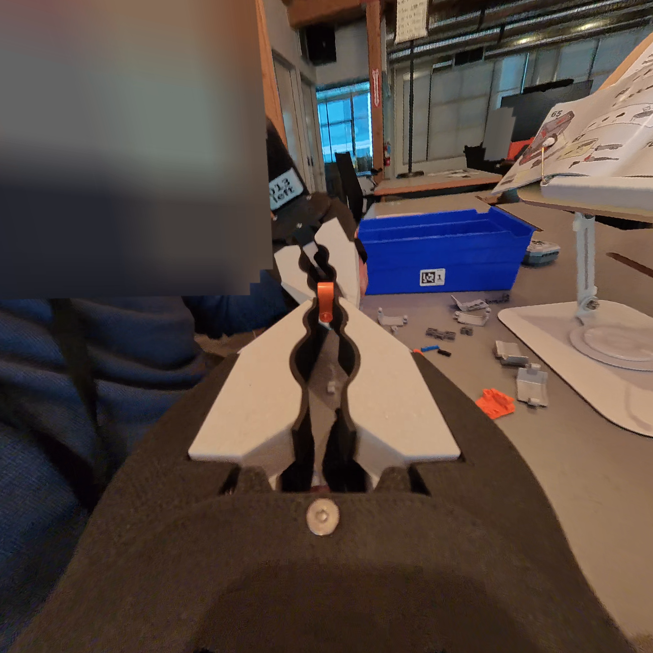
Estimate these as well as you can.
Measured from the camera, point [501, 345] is 32.7 centimetres away.
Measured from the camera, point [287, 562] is 4.4 centimetres away.
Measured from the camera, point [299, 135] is 466.3 centimetres away.
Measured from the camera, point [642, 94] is 25.4 centimetres away.
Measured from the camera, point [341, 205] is 25.2 centimetres away.
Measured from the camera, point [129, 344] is 26.4 centimetres away.
